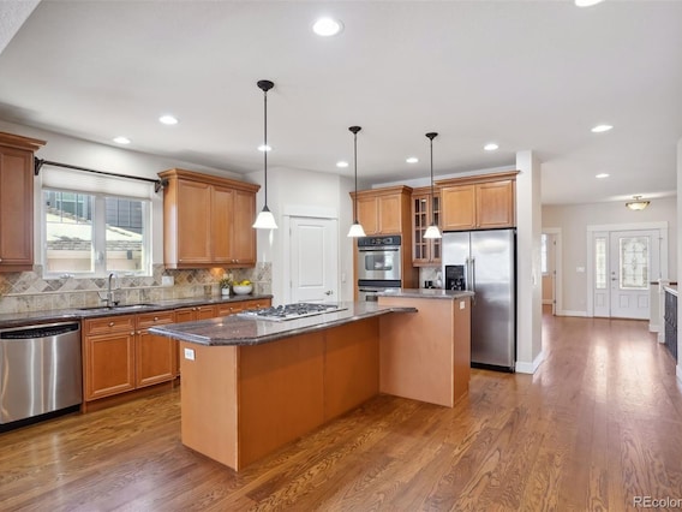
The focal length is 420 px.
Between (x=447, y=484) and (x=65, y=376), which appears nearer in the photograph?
(x=447, y=484)

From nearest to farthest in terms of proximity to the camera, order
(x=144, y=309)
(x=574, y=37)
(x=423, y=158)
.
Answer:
(x=574, y=37) < (x=144, y=309) < (x=423, y=158)

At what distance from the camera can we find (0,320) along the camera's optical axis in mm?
3208

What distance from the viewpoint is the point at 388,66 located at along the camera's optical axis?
2763 millimetres

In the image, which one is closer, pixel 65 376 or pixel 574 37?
pixel 574 37

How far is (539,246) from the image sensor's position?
5440 millimetres

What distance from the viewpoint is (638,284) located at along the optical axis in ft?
29.9

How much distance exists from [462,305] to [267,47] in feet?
9.72

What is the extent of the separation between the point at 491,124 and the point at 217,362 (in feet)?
10.5

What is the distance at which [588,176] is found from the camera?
21.4ft

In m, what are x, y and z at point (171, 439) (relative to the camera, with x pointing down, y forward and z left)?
(1.38, 3.11, 1.28)

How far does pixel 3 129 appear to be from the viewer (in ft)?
12.0

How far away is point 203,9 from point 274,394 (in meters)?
2.39

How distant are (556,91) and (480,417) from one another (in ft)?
8.77

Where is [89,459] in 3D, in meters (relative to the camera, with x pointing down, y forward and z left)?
(1.38, 2.78, 1.71)

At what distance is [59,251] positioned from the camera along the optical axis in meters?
4.13

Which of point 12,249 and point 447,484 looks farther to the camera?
point 12,249

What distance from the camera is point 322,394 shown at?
11.2 ft

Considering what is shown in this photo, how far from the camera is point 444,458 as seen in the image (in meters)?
2.85

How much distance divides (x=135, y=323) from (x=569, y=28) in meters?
4.12

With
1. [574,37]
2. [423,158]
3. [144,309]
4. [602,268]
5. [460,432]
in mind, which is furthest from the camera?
[602,268]

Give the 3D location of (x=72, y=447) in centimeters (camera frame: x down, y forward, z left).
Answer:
(138, 295, 194)

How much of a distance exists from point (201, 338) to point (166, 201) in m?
3.07
